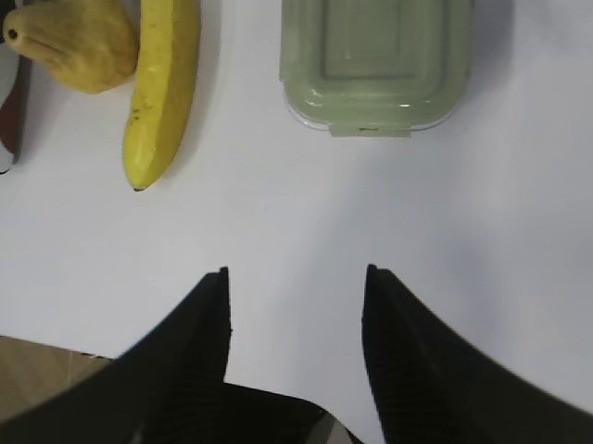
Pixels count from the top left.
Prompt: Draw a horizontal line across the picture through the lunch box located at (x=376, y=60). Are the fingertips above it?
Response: no

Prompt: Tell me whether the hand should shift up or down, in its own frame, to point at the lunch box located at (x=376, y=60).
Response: up

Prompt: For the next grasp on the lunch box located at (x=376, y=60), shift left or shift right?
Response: right

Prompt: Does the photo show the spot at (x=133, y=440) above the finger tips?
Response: no

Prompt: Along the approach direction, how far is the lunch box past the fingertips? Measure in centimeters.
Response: 15.6 cm

